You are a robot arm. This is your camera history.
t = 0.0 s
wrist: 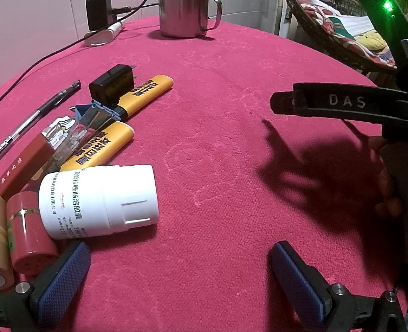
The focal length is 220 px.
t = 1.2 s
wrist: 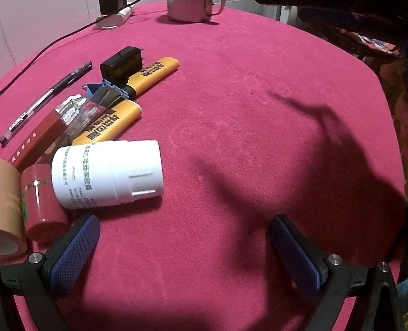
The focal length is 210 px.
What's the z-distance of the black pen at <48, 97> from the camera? Approx. 163 mm
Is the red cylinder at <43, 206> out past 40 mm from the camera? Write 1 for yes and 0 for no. 1
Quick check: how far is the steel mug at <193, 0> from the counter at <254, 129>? Approx. 288 mm
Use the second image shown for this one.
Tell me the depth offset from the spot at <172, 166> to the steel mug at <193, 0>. Approx. 136 mm
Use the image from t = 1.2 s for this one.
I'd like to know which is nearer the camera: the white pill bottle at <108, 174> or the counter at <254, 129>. The white pill bottle
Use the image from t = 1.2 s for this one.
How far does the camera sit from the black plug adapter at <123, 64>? Approx. 168 mm
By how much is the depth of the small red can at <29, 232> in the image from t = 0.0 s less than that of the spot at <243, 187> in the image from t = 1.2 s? 53 mm
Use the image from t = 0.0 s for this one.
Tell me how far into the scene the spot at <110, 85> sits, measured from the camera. Approx. 171 mm
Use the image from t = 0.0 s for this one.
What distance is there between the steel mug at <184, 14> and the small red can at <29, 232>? Approx. 368 mm
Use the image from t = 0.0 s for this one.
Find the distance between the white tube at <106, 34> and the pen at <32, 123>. Approx. 241 mm
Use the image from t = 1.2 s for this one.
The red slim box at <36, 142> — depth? Approx. 101 mm
